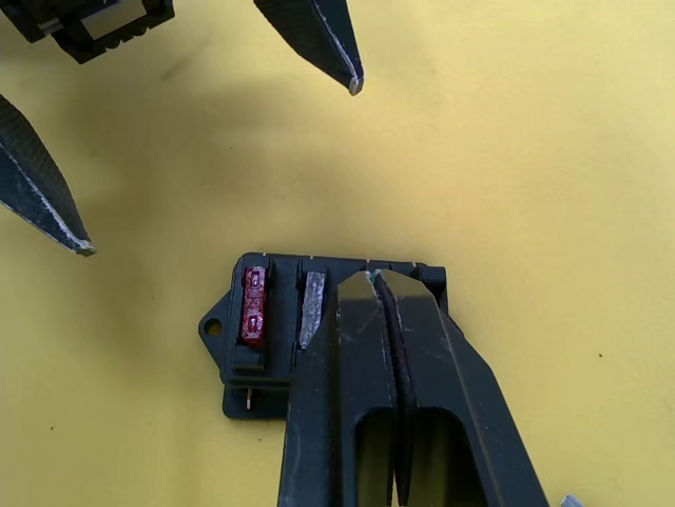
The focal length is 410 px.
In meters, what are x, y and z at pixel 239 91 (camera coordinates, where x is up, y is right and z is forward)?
(0.059, -0.037, 0.155)

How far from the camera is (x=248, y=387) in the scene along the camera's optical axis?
0.383 ft

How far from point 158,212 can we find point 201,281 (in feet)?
0.094

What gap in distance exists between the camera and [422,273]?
0.133 metres

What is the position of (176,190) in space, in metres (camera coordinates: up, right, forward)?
(0.020, -0.055, 0.140)

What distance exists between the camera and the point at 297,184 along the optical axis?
0.473ft

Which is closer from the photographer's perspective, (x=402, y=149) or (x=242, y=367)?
(x=242, y=367)

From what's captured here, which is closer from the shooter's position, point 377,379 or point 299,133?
point 377,379

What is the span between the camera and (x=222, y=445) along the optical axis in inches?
4.48

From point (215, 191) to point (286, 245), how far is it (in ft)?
0.101

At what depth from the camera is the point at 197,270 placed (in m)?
0.130

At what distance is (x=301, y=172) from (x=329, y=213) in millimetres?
19

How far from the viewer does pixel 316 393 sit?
6.1 centimetres

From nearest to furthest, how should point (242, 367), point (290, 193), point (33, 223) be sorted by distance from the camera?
1. point (33, 223)
2. point (242, 367)
3. point (290, 193)

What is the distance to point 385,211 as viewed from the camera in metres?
0.143

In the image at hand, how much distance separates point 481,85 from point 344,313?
13.1 centimetres

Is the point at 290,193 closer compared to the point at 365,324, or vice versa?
the point at 365,324

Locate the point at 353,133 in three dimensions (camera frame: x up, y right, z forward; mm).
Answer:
(42, 5, 153)

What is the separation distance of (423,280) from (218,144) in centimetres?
8.5

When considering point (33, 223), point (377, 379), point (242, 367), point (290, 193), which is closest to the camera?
point (377, 379)

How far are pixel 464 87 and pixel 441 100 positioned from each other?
0.47 inches

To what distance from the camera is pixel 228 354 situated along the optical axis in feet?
0.381

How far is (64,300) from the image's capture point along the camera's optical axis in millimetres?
125
